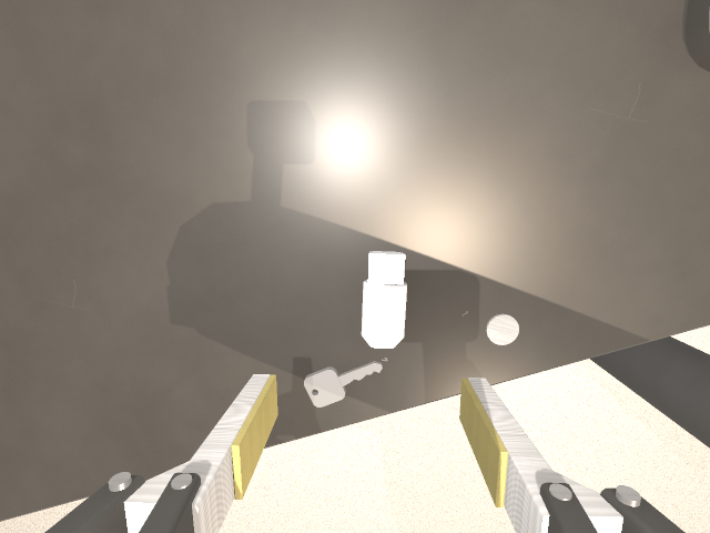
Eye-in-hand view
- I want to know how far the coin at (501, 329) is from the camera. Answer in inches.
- 8.1 in
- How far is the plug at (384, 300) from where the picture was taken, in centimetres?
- 19.4 cm
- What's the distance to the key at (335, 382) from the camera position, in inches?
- 8.5 in
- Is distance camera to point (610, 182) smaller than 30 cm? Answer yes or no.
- yes
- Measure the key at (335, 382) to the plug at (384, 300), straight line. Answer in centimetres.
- 6.1 cm
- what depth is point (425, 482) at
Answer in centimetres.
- 127.0 cm
